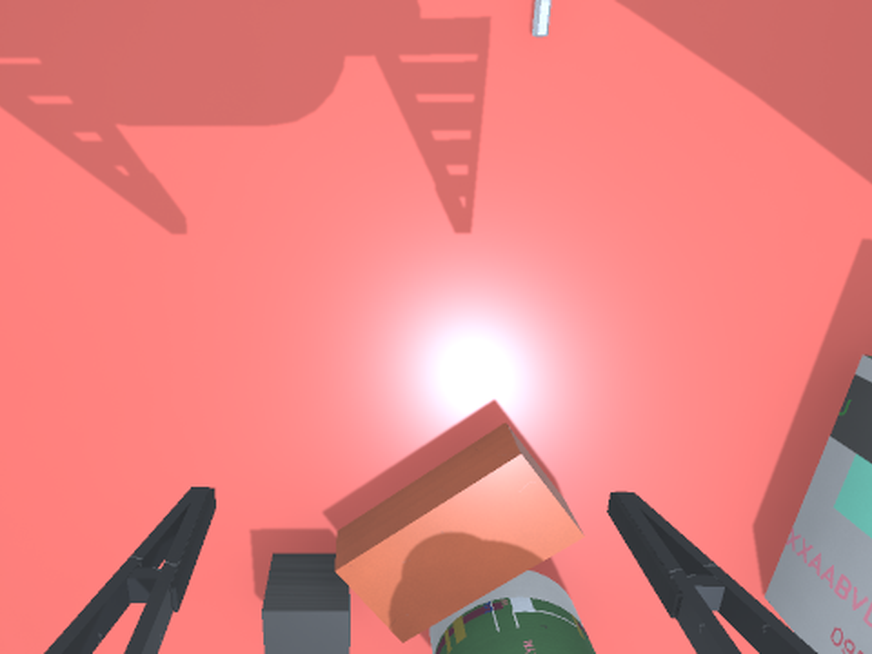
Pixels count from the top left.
Query: What is the full left/right, up/down, forward/back move of the jaws toward the cube @ <306, 605>? Answer in centimeters.
Result: 2.8 to the left, then 8.2 down, then 5.8 forward
Query: teleop check: sideways distance from claw to the block @ <455, 535>? Answer in centimeters.
Result: 2.1 to the right
Query: How far forward must the end effector still travel before its fingertips draw even with the block @ <455, 535>? Answer in centimeters. Just the number.
Result: 6.4
Query: how far do the fingers have to go forward to get to pixel <753, 42>
Answer in centimeters. Just the number.
Result: 8.8
